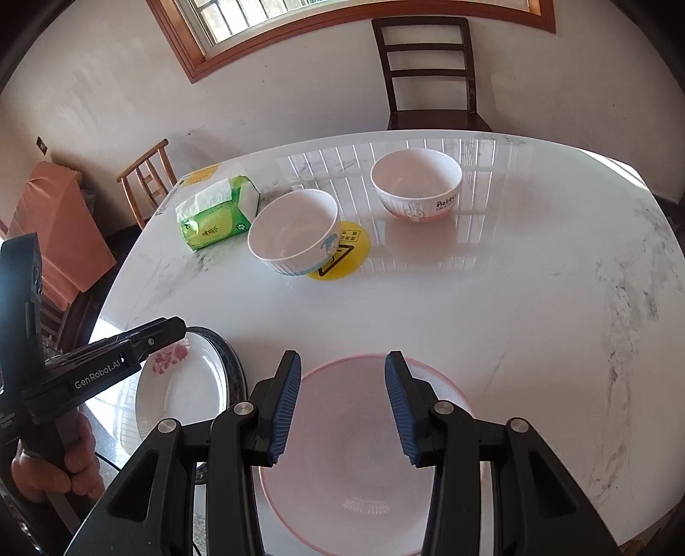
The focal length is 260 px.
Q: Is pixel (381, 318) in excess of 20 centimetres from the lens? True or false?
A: True
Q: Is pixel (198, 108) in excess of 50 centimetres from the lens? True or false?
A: True
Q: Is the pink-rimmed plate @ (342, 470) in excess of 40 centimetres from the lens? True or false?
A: False
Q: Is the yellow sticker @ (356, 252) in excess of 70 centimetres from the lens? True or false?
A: False
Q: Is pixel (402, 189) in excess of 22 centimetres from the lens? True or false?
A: True
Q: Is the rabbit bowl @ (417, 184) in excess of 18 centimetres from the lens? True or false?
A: True
